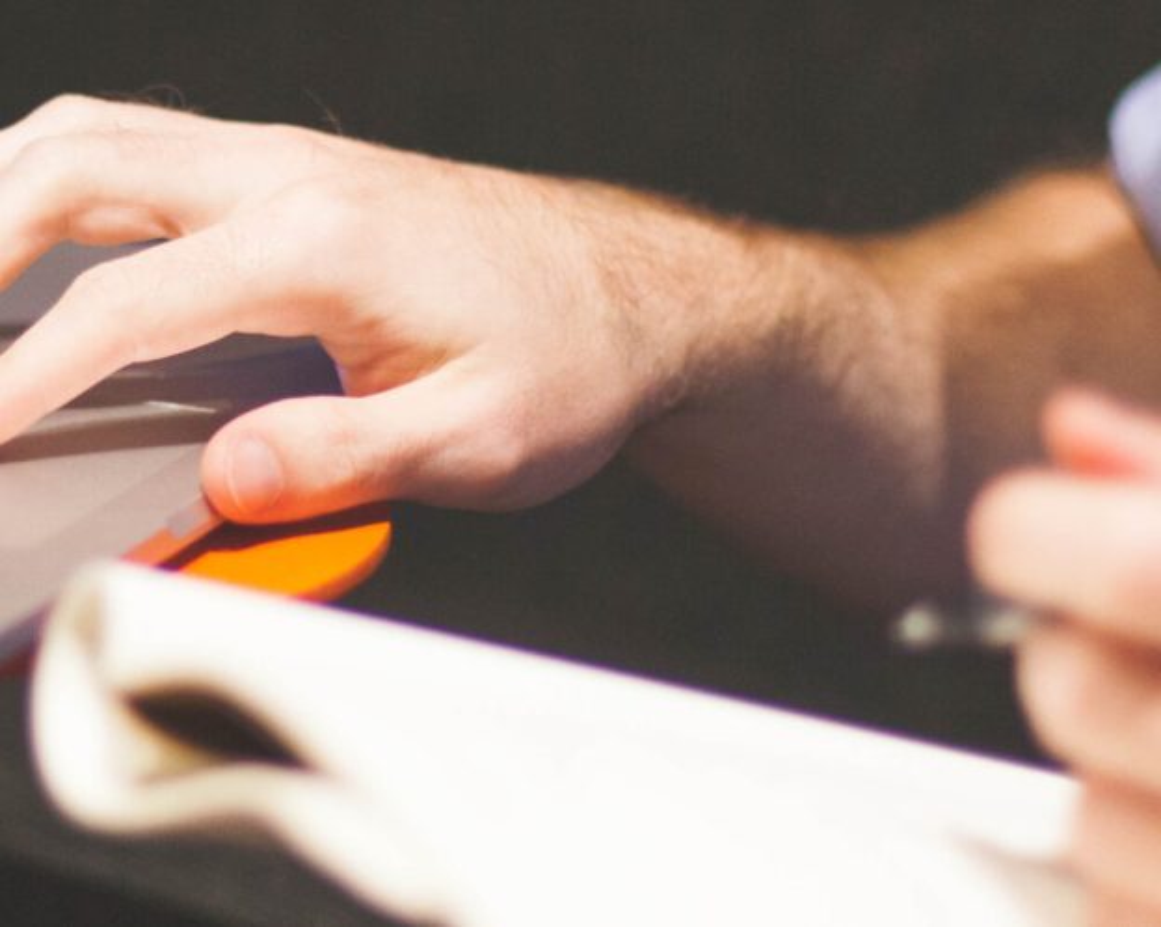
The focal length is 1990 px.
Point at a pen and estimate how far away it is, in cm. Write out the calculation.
Location: (962, 624)
Edges: (890, 630), (1044, 618)
Apparent size = √((1044 − 890)² + (630 − 618)²) = 154 px
Real size ≈ 2.8 cm
Depth = focal length × real size ÷ apparent size = 1990 × 2.8 ÷ 154 = 36.2 cm
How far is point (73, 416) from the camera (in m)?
0.227
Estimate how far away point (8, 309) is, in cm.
24.9
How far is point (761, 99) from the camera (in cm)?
36.8
